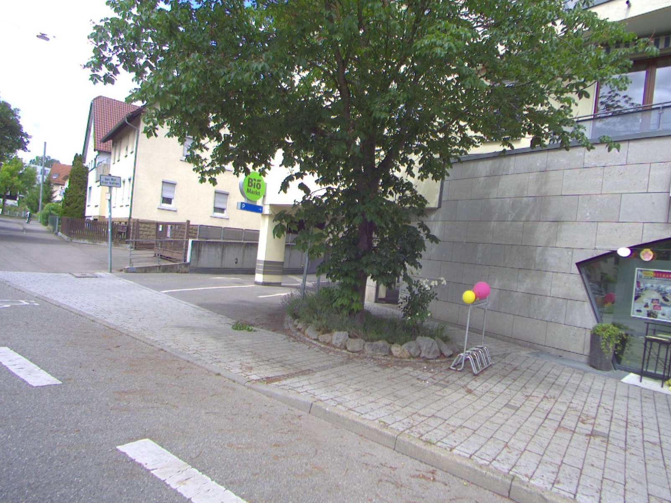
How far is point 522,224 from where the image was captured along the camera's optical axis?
9.09 metres

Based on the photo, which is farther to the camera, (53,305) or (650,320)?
(53,305)

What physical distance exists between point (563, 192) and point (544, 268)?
1.58m

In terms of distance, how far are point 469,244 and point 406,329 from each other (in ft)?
10.5

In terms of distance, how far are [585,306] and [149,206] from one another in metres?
24.0

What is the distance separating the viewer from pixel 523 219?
9.09m

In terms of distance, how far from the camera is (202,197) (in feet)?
89.2

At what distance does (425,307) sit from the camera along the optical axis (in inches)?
294

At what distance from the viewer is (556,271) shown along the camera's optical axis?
8415 millimetres

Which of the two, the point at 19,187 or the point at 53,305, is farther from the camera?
the point at 19,187

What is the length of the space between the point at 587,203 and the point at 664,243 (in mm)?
1460

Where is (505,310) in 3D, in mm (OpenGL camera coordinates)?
(3873, -1301, -9230)

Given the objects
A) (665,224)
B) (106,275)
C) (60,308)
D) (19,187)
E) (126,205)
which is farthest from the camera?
(19,187)

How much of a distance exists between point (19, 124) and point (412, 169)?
22.6 meters

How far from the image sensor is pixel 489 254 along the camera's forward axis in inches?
382

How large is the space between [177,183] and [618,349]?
24.9m

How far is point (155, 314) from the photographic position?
831 cm

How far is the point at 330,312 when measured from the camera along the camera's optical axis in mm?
8445

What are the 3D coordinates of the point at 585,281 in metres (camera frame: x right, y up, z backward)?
(4.98, -0.57, -8.07)

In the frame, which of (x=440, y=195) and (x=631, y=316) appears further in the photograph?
(x=440, y=195)

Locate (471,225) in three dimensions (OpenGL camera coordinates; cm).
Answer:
(338, 62, -1021)

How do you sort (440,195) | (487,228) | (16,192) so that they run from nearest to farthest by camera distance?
(487,228), (440,195), (16,192)

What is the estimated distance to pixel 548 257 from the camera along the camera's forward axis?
8.57 meters
